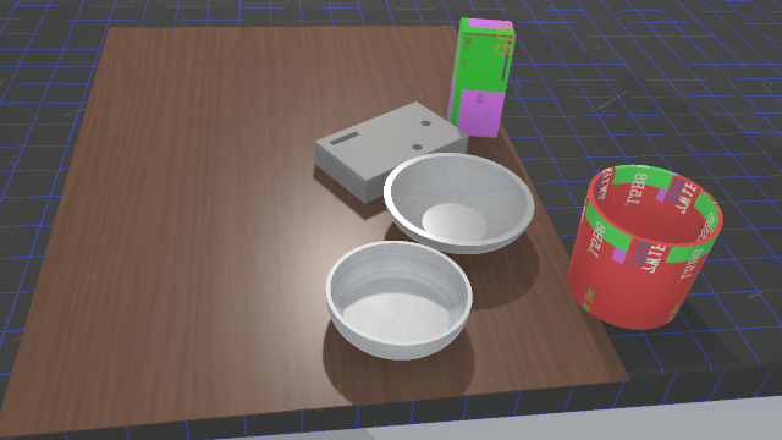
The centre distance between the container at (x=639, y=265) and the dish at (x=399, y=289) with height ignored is 13 cm.
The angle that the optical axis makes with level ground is 39°.
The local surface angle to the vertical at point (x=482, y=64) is 0°.
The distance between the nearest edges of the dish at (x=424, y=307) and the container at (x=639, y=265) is 6 cm.
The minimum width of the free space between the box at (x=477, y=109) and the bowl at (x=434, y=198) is 5 cm.
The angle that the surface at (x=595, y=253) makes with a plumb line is 2°.
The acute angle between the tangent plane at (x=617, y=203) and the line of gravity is 2°.
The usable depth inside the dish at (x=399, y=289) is 2 cm.
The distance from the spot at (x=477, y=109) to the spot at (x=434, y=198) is 8 cm.
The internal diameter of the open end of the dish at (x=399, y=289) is 7 cm.
